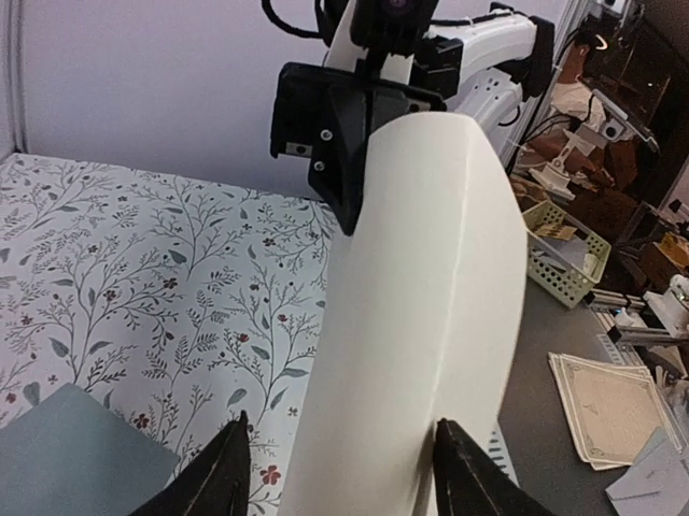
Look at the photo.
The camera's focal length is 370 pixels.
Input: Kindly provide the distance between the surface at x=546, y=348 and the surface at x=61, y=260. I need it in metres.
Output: The distance is about 0.701 m.
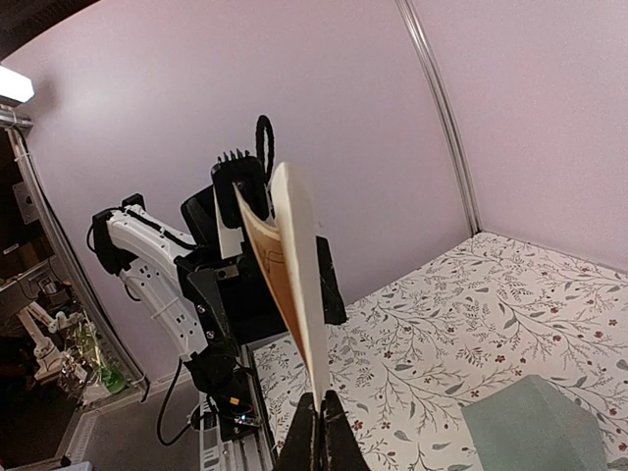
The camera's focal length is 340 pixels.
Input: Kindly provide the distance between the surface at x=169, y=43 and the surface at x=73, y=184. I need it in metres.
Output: The distance is about 0.383 m.
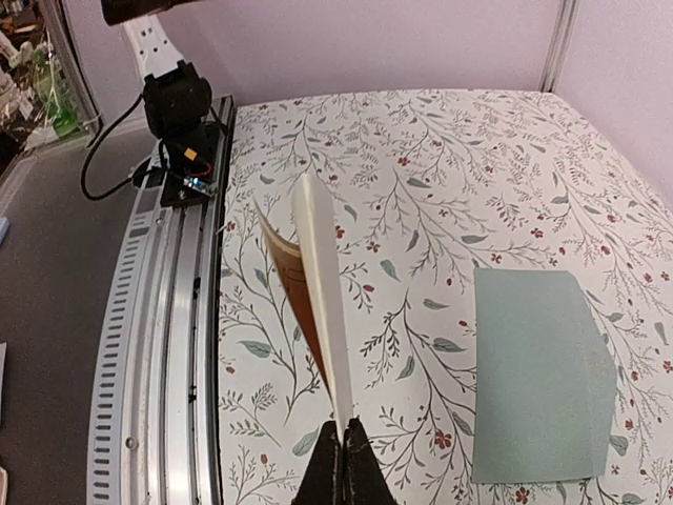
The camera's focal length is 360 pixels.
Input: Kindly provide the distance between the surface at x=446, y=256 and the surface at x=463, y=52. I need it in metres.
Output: The distance is about 0.516 m.
